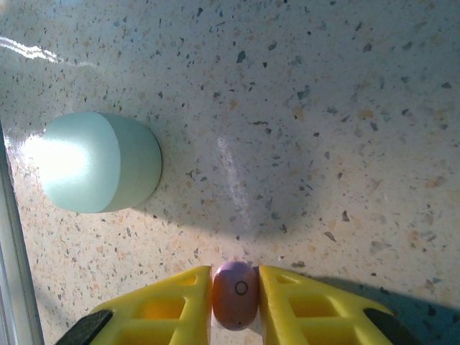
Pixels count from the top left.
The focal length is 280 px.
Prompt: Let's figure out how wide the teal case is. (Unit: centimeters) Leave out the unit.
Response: 3.6

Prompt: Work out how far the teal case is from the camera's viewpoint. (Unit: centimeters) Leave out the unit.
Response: 10.2

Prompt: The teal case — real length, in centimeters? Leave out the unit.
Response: 5.4

